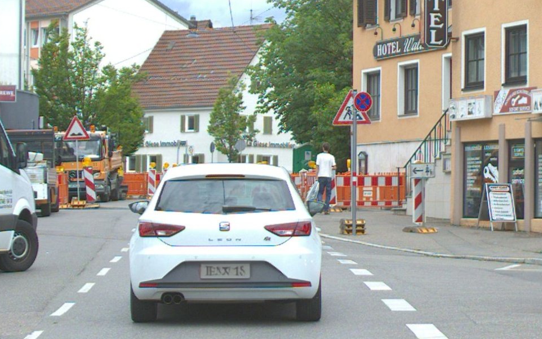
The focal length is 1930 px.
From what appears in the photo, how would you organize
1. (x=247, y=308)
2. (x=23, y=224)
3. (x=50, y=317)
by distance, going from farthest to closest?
(x=23, y=224), (x=50, y=317), (x=247, y=308)

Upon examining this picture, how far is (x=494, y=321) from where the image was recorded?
57.9ft

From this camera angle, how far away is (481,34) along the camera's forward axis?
44.7 meters

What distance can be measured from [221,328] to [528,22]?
26.7m

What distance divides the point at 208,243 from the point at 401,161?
40647 millimetres

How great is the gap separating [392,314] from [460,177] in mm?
30850

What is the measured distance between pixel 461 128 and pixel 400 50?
15.9ft

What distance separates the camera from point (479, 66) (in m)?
44.8

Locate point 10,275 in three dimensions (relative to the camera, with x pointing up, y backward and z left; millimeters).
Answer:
(-1345, -24725, 3320)

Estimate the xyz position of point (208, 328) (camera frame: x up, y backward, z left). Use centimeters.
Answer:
(-139, -1699, 55)

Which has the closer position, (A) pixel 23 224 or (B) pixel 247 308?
(B) pixel 247 308

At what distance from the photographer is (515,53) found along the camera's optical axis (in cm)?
4308

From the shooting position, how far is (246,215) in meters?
16.5

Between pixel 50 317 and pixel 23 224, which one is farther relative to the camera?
pixel 23 224

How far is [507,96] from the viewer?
4335 cm

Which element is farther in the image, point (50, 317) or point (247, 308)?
point (50, 317)

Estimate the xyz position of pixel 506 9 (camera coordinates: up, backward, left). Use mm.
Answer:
(3569, -43486, -5302)

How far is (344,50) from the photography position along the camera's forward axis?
235 ft

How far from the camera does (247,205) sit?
1659cm

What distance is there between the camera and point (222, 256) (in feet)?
53.9

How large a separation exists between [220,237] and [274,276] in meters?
0.61

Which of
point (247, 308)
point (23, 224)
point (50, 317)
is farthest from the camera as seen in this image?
point (23, 224)

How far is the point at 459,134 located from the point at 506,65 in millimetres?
9561
